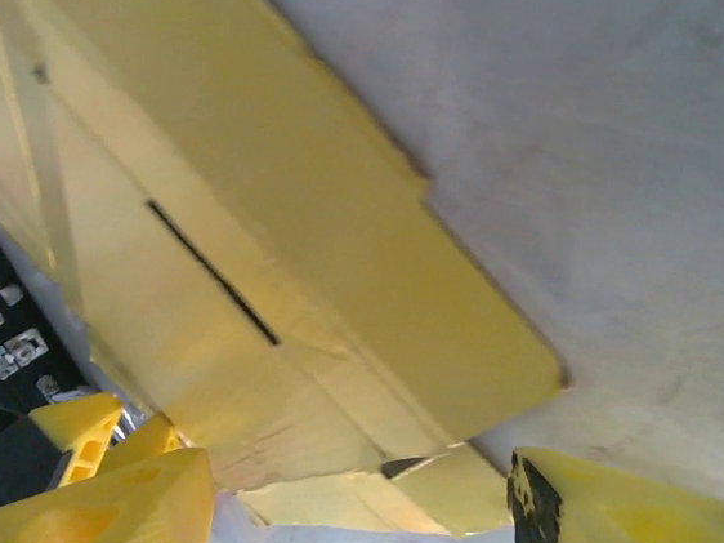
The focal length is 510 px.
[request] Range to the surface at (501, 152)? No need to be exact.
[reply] 0.07 m.
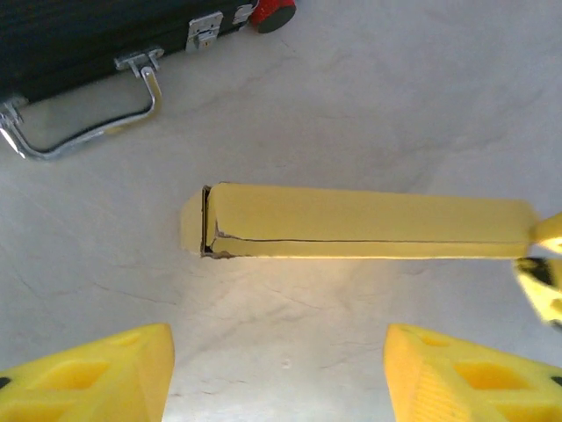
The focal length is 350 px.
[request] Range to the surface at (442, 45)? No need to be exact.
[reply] 0.38 m.
